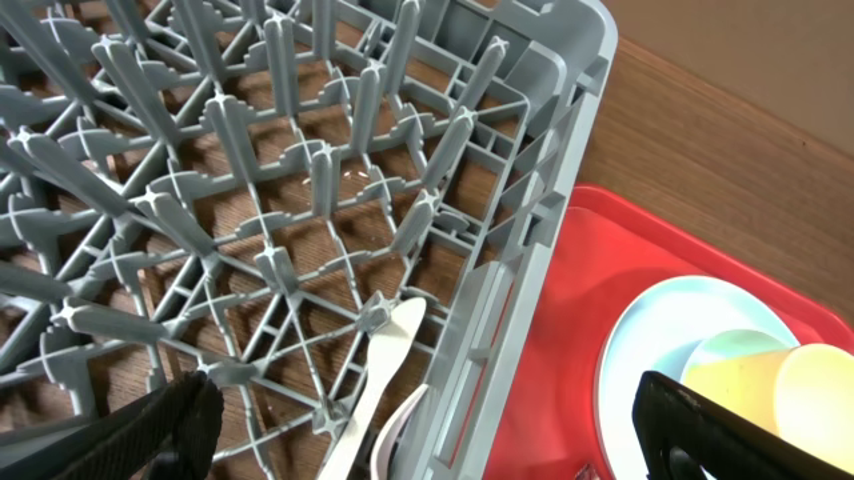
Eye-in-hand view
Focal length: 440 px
Q: The yellow cup at (787, 387) vs. the red tray at (623, 251): which is farther from the gripper fingertips?
A: red tray
Q: Is the spoon at (392, 339) out of reach for the gripper fingertips if they can only go 0.3 m in a straight line? Answer yes or no.
A: No.
